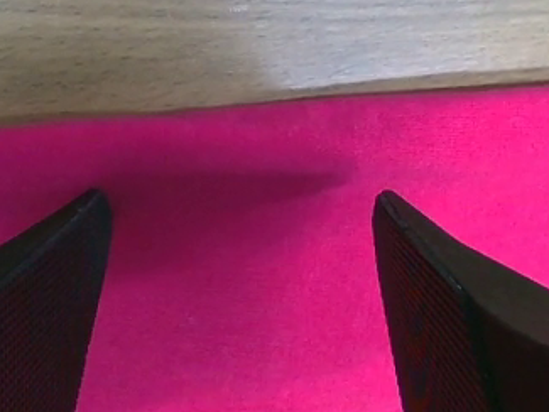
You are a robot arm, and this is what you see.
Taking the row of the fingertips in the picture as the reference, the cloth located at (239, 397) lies below it.
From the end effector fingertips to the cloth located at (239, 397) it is 6 centimeters.
